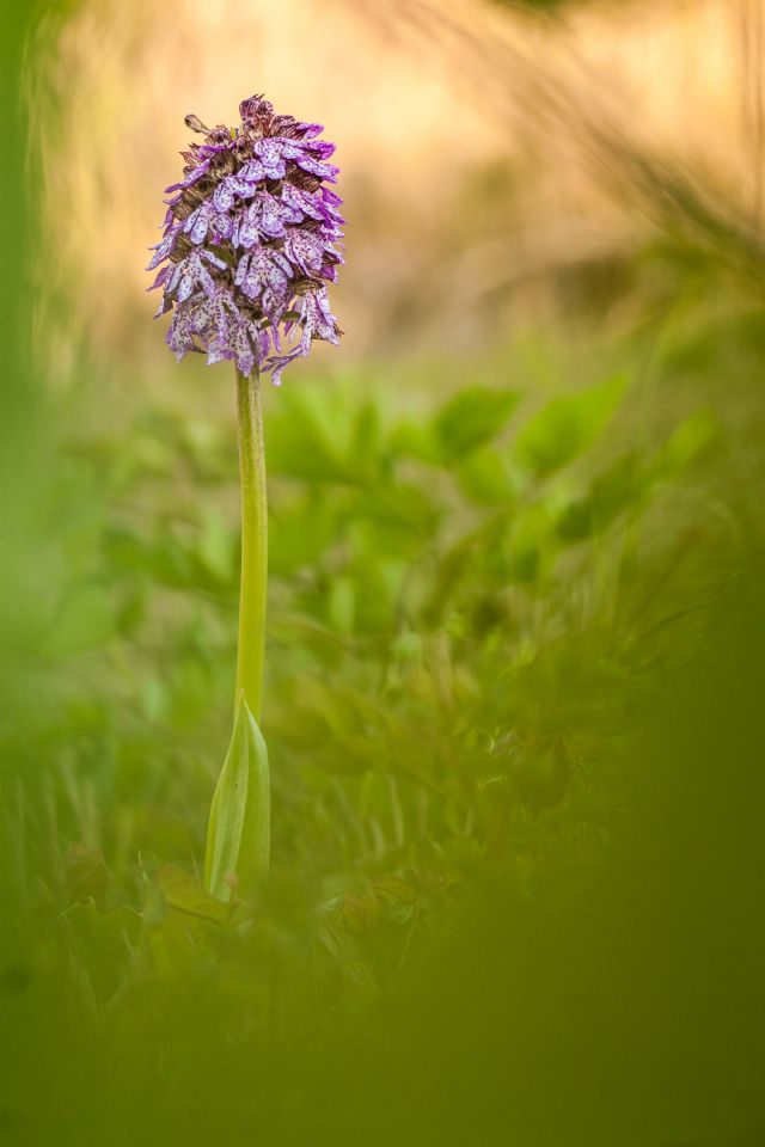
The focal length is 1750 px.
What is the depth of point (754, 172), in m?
0.477
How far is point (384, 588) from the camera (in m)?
0.773
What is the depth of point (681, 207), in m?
0.476
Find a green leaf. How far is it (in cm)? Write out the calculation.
Location: (240, 813)
Edge pixels: (226, 901), (243, 693)
Size in the image = sqrt((243 - 226)^2 + (901 - 693)^2) = 209 px
Real size: about 7.0 cm
Distance from the camera = focal length * real size / size in the image = 1750 * 7.0 / 209 = 58.6 cm
